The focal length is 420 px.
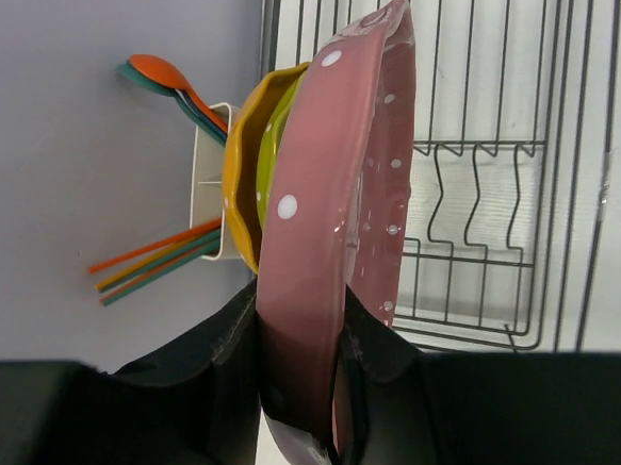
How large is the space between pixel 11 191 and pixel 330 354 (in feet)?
0.826

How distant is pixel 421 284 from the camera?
41.5 centimetres

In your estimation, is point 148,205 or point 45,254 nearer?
point 45,254

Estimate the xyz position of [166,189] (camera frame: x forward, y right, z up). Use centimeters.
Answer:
(38.1, -13.1, 3.9)

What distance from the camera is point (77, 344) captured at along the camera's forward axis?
30.4 centimetres

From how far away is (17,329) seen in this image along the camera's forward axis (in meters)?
0.263

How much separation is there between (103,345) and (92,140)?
0.516 feet

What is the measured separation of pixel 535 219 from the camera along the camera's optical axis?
14.90 inches

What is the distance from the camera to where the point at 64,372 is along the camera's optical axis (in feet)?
0.109

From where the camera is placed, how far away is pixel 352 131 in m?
0.100

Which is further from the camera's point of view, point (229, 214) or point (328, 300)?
point (229, 214)

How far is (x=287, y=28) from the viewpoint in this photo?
0.477 meters

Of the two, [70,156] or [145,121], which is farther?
[145,121]

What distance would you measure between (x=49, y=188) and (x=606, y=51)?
46.0 centimetres

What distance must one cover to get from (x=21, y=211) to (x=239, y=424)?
0.818 ft

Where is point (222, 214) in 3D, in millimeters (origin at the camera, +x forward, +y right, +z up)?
(374, -79, 16)

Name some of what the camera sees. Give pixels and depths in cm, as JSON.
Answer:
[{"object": "white holder", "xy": [209, 180], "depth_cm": 37.0}, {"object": "dish rack", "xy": [480, 148], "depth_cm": 39.6}, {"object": "pink plate", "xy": [331, 191], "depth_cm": 9.9}, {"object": "yellow-green plate", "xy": [270, 148], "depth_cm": 27.5}, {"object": "orange plate", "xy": [239, 164], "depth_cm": 28.2}]

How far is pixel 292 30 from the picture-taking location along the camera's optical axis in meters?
0.475
